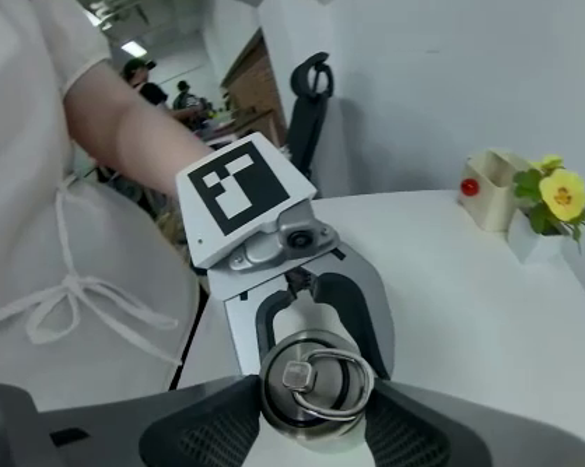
greater camera distance (pixel (255, 231), the steel lid near (311, 388)): pixel (255, 231)
pixel (156, 381) camera depth (centimeters): 20.4
sensor-to-pixel (444, 306) distance (centimeters): 21.2
pixel (330, 427) camera distance (centimeters): 6.5
larger camera distance pixel (133, 283) or pixel (279, 202): pixel (133, 283)
pixel (382, 101) camera depth (centimeters): 74.5
